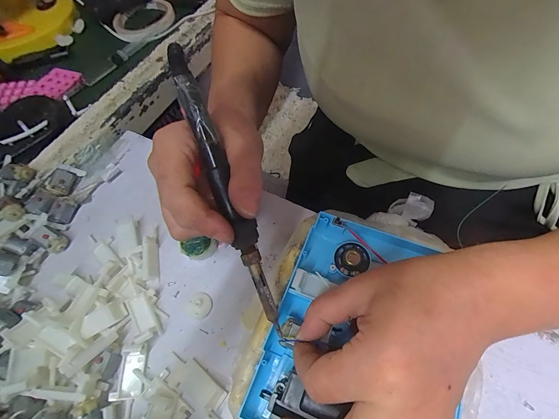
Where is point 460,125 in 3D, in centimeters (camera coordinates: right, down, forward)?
(12.6, -5.8, 19.8)

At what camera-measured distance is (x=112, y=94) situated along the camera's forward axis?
390 mm

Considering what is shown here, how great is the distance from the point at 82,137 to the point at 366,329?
1.244 feet

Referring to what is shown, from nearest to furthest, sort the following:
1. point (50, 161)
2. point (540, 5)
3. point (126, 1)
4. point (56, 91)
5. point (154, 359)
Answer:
point (540, 5)
point (154, 359)
point (50, 161)
point (56, 91)
point (126, 1)

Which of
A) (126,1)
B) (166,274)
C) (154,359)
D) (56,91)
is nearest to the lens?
(154,359)

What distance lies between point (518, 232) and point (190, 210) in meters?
0.38

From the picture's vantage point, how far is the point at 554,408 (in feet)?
0.66

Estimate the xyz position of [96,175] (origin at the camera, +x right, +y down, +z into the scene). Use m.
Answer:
(-0.211, -0.038, 0.340)

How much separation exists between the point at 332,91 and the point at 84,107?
338 mm

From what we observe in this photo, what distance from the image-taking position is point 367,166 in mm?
336

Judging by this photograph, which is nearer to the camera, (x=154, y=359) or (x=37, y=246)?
(x=154, y=359)

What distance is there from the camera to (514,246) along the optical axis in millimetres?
162

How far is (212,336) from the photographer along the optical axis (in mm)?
249

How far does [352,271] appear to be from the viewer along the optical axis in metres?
0.23

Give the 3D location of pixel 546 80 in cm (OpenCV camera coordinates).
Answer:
(15.2, -7.2, 16.0)

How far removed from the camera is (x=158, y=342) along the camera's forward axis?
0.25 meters

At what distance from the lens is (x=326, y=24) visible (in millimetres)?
227

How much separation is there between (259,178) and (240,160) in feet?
0.05

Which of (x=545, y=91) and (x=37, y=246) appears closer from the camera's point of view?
(x=545, y=91)

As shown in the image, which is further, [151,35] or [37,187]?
[151,35]

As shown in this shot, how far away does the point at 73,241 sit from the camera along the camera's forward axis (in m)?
0.30

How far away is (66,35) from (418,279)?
610mm

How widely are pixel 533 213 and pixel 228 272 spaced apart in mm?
354
